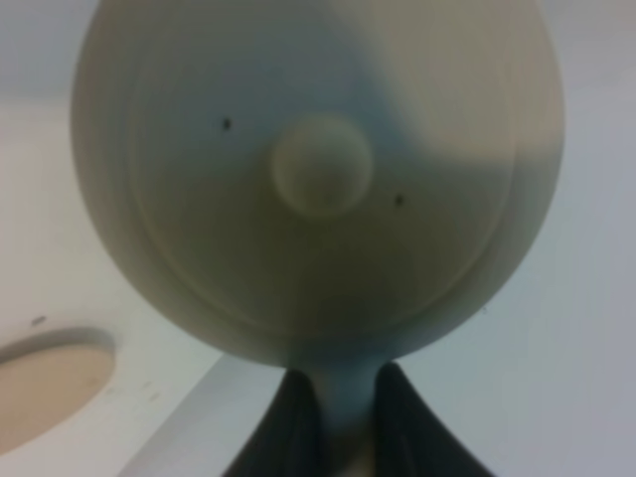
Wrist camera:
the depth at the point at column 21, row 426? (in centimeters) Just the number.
34.8
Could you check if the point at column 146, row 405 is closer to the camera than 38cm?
Nope.
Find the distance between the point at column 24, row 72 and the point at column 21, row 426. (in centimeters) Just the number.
24.6
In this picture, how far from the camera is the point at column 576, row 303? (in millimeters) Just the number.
370
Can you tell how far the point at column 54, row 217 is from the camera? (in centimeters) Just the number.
23.6
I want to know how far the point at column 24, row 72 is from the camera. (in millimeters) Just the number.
178
